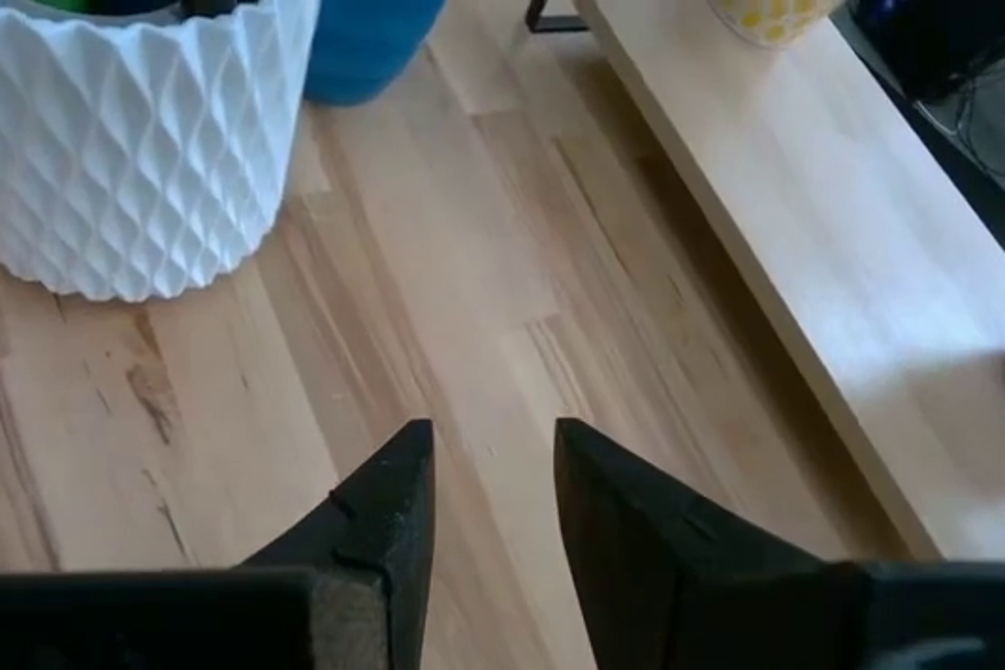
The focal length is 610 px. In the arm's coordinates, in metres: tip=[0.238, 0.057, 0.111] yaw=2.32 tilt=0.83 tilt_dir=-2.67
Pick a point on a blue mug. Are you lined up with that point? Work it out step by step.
Blue mug: pixel (371, 31)
Going straight down, the gripper lands at: (372, 533)
Offset right in the picture: about -0.021 m
Offset up in the picture: about 0.190 m
Picture right, in the arm's axes = (cos(yaw), sin(yaw)) = (cos(2.32), sin(2.32)) = (-0.681, 0.732)
Picture up, in the arm's axes = (-sin(yaw), cos(yaw)) = (-0.732, -0.681)
Move = offset right * picture right + offset up * picture up = -0.021 * (-0.681, 0.732) + 0.190 * (-0.732, -0.681) = (-0.125, -0.145) m
Goal = tip + move = (0.238, 0.057) + (-0.125, -0.145) = (0.113, -0.088) m
Length of the move = sqrt((-0.125)^2 + (-0.145)^2) = 0.191 m
Lined up (within 0.02 m)? 0.191 >= 0.02, so no
